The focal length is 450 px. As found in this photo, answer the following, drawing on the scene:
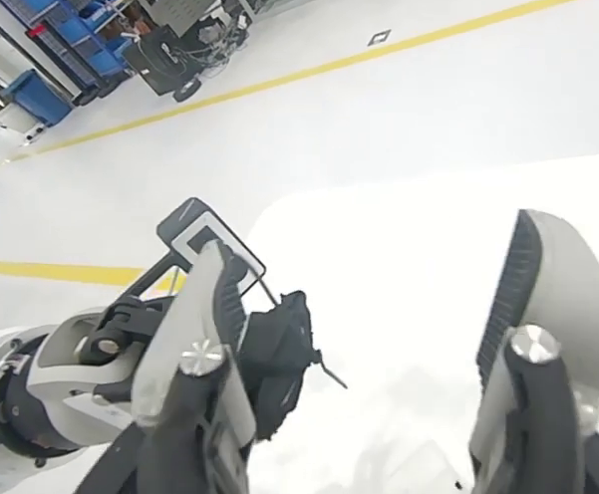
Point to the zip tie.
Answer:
(336, 375)

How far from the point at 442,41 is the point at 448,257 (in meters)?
2.012

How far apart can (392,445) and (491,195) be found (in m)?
0.257

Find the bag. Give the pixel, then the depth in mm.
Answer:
(396,476), 311 mm

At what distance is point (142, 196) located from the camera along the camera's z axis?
9.164ft

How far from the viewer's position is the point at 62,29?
4697 millimetres

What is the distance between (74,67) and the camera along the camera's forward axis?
4.929 meters

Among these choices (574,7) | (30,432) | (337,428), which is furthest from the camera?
(574,7)

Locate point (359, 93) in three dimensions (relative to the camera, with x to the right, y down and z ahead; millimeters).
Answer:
(317, -771, 2181)

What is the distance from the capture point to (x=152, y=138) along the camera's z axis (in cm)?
338.7

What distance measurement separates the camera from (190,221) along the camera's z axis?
269mm

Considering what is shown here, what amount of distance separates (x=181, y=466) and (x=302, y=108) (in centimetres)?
246.9

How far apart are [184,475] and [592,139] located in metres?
1.530

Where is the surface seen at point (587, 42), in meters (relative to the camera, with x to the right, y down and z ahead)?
(1.077, -0.763, 1.492)

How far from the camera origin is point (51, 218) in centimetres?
338.3

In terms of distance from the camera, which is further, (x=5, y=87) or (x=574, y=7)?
(x=5, y=87)

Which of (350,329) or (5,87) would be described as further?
(5,87)

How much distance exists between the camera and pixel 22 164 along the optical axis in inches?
188.28

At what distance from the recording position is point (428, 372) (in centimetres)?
34.9
